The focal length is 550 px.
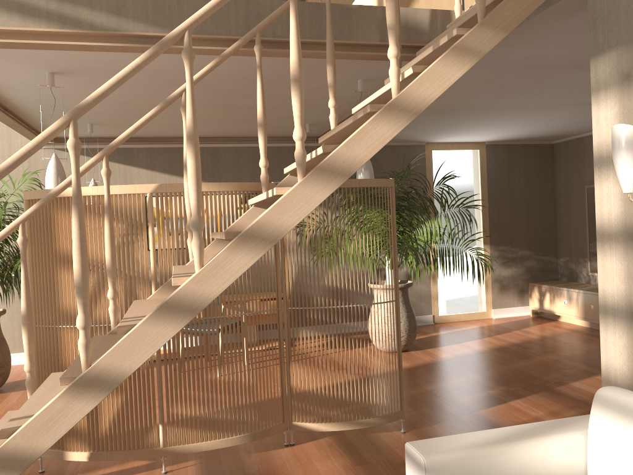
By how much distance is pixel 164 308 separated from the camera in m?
2.05

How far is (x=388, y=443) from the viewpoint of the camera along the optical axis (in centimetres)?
340

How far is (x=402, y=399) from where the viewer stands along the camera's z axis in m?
3.54

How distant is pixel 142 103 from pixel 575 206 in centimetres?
569

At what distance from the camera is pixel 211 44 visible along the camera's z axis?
3180mm

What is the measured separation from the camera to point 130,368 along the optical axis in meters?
2.02

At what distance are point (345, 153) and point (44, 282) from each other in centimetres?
199

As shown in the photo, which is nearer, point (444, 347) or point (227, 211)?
point (227, 211)

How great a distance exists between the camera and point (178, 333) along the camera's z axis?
123 inches

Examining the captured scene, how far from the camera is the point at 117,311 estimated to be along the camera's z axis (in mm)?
2905

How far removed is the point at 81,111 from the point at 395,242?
2.11 meters

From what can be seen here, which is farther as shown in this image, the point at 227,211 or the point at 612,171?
the point at 227,211

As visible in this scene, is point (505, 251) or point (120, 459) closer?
point (120, 459)

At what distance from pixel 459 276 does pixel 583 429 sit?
548 centimetres

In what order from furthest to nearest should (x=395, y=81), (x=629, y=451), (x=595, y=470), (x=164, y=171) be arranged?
1. (x=164, y=171)
2. (x=395, y=81)
3. (x=595, y=470)
4. (x=629, y=451)

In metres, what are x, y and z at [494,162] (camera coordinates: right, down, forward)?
(2.43, -1.02, 7.49)

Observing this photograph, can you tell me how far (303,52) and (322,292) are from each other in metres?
1.45

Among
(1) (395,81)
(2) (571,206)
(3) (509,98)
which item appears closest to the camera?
(1) (395,81)

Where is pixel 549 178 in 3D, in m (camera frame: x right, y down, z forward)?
(3.28, -0.83, 7.71)

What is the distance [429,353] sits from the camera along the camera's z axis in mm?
5660

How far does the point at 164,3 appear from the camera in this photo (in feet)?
10.1

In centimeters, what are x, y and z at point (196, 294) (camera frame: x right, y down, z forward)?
(-46, 21, 207)

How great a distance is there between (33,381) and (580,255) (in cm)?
673
